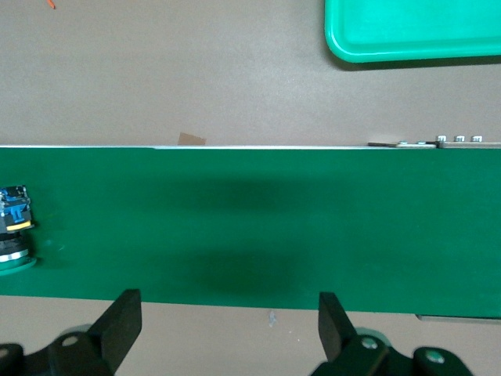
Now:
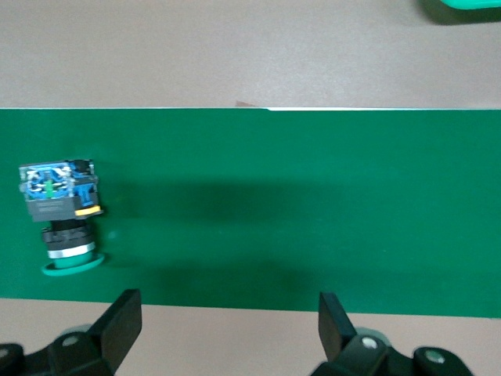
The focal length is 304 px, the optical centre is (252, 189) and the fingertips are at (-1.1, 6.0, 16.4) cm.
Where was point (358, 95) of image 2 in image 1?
[281, 128]
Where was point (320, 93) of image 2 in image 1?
[249, 126]
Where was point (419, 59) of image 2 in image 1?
[328, 98]
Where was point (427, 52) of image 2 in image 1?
[333, 92]
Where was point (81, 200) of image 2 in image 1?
[13, 218]
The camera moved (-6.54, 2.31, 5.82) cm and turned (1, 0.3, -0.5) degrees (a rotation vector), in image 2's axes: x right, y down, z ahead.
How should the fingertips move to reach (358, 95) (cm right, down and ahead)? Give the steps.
Match in image 1: (281, 128)
Lens distortion: small
Corrected for the turn = (281, 128) rotated by (-1, -0.3, 0.5) degrees = (280, 134)
Disparity in x = 280 − 358 = -78 px
Pixels from centre = 280 − 252 = 28 px
Depth = (focal length × move right − pixels from centre × move ahead) ÷ disparity = (304 × (-6.54) − 28 × 5.82) ÷ (-78) = (-1988.16 − 162.96) ÷ (-78) = -2151.12 ÷ (-78) = 27.6 cm
Right of the camera = (x − centre x) × depth ÷ focal length = (358 − 252) × 27.6 ÷ 304 = 9.6 cm
Down from the camera = (y − centre y) × depth ÷ focal length = (95 − 189) × 27.6 ÷ 304 = -8.5 cm
From the fingertips = (right, down, depth) − fingertips = (9.6, -8.5, 27.6) − (-1.1, 6.0, 16.4) = (10.7, -14.5, 11.2) cm
Between the fingers? no
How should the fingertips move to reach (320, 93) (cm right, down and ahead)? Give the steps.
Match in image 1: (249, 126)
Lens distortion: small
Corrected for the turn = (249, 126) rotated by (-1, -0.3, 0.5) degrees = (248, 131)
Disparity in x = 248 − 320 = -72 px
Pixels from centre = 248 − 252 = -4 px
Depth = (focal length × move right − pixels from centre × move ahead) ÷ disparity = (304 × (-6.54) − (-4) × 5.82) ÷ (-72) = (-1988.16 − (-23.28)) ÷ (-72) = -1964.88 ÷ (-72) = 27.3 cm
Right of the camera = (x − centre x) × depth ÷ focal length = (320 − 252) × 27.3 ÷ 304 = 6.1 cm
Down from the camera = (y − centre y) × depth ÷ focal length = (93 − 189) × 27.3 ÷ 304 = -8.6 cm
From the fingertips = (right, down, depth) − fingertips = (6.1, -8.6, 27.3) − (-1.1, 6.0, 16.4) = (7.2, -14.6, 10.9) cm
Between the fingers? no
